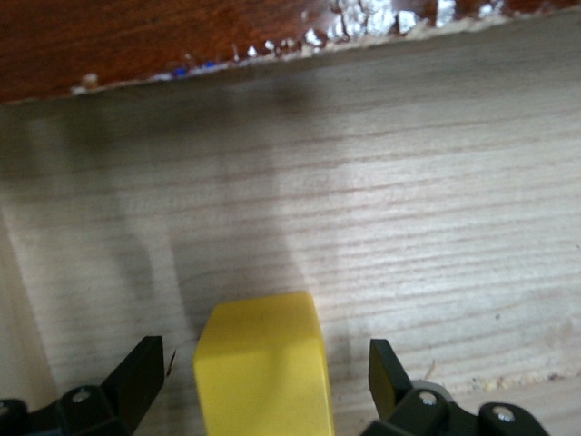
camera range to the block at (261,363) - 12.7 centimetres.
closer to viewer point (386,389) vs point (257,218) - Point (386,389).
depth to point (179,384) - 17.9 centimetres.
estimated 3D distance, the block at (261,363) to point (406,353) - 9.2 centimetres.
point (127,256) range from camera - 16.7 centimetres.
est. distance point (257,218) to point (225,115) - 4.9 centimetres.
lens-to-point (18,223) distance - 16.1 centimetres.
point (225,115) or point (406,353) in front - Point (225,115).
